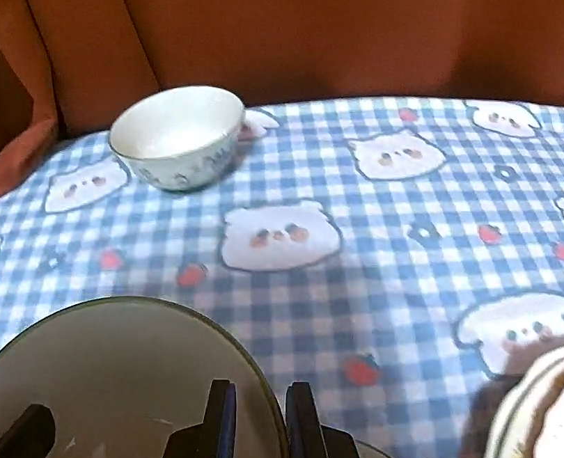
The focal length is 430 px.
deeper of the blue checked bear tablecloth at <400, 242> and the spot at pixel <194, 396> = blue checked bear tablecloth at <400, 242>
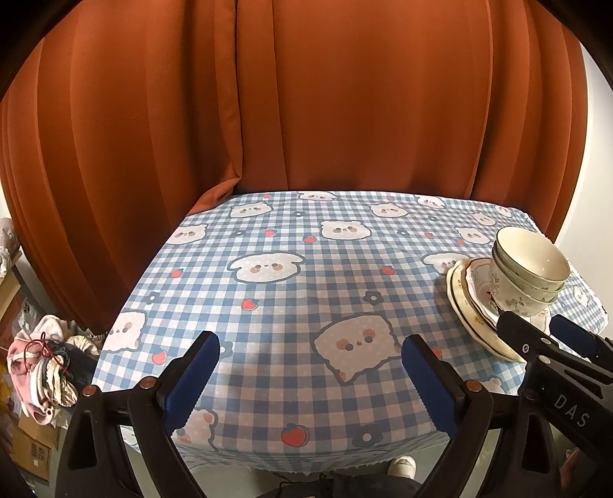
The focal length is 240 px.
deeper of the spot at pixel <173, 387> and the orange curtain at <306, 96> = orange curtain at <306, 96>
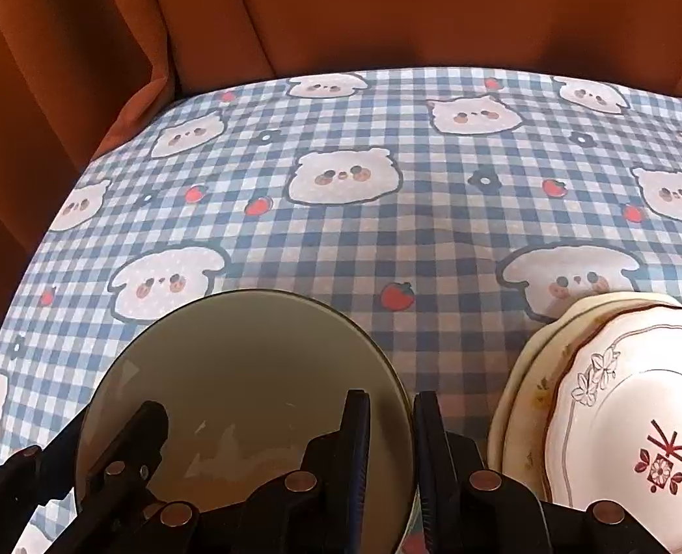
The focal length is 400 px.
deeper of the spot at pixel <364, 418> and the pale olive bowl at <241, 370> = pale olive bowl at <241, 370>
